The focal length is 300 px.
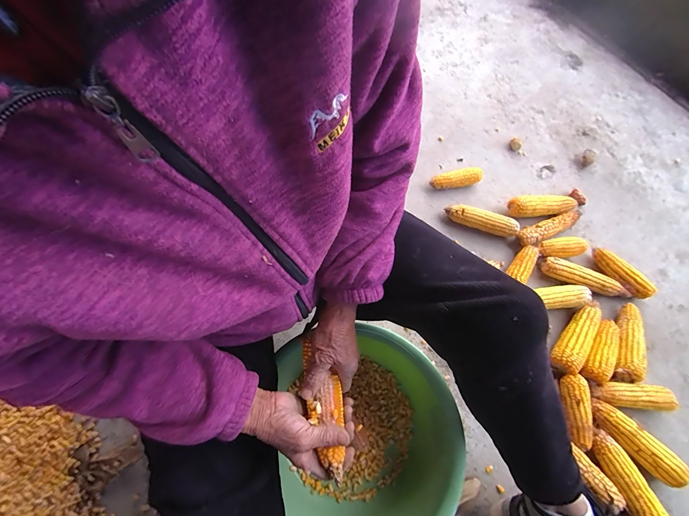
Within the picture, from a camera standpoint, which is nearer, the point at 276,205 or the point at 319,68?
the point at 319,68

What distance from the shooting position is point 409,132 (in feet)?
0.942

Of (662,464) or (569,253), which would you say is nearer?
(662,464)

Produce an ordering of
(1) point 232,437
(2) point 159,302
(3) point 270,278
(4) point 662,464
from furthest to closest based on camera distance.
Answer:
1. (4) point 662,464
2. (1) point 232,437
3. (3) point 270,278
4. (2) point 159,302

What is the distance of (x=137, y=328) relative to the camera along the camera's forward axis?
0.184m

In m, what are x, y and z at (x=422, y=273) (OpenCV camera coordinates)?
(0.095, 0.019, 0.370)

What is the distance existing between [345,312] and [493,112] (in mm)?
856

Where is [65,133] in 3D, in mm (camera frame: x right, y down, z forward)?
(-110, -49, 120)

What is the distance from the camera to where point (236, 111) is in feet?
0.512

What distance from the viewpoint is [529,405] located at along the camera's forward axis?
1.213 feet

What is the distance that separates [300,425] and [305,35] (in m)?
0.386

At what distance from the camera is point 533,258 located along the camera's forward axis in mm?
693

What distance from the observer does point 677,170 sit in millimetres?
842

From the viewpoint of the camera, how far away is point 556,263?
2.231 ft

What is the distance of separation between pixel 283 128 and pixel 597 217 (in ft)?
3.019

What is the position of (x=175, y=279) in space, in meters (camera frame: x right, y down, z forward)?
(-0.114, 0.014, 0.205)

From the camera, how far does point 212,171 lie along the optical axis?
6.79 inches

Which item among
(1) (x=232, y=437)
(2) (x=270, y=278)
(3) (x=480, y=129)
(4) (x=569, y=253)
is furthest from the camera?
(3) (x=480, y=129)

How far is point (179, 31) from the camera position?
0.393 feet

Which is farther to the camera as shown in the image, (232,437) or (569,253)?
(569,253)

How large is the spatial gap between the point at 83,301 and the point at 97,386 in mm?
189

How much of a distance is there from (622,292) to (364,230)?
686mm

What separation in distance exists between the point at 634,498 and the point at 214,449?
68.9 centimetres
